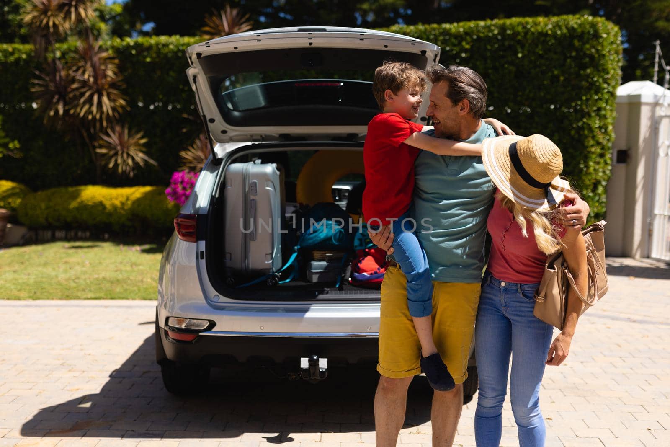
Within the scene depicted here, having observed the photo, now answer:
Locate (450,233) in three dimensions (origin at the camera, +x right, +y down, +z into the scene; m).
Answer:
(0.46, 0.04, 2.43)

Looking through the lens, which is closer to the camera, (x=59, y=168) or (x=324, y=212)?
(x=324, y=212)

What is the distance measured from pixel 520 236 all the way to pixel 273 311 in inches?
56.3

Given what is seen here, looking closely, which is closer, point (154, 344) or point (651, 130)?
point (154, 344)

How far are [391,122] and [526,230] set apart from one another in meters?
0.67

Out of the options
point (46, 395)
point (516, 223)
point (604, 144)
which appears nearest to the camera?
point (516, 223)

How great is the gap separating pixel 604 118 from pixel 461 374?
23.4 feet

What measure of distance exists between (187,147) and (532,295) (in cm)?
877

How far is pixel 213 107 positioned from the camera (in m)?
3.99

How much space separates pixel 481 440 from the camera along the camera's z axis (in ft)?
8.21

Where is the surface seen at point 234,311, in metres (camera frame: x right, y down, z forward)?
(-0.54, 0.47, 3.25)

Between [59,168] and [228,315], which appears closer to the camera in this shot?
[228,315]

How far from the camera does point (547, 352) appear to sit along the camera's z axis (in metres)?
2.40

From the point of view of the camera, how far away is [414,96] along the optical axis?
257cm

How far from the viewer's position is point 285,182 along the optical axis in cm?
460

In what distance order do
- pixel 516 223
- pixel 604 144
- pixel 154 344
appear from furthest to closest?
pixel 604 144, pixel 154 344, pixel 516 223

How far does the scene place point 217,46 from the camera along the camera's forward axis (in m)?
3.32

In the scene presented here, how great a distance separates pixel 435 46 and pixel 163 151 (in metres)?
8.24

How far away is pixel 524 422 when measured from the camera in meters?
2.44

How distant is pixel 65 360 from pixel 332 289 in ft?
7.82

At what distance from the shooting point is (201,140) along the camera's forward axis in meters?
9.88

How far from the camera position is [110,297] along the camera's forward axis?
21.8 ft

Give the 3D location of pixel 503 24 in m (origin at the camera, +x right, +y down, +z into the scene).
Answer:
(2.44, -2.89, 8.79)
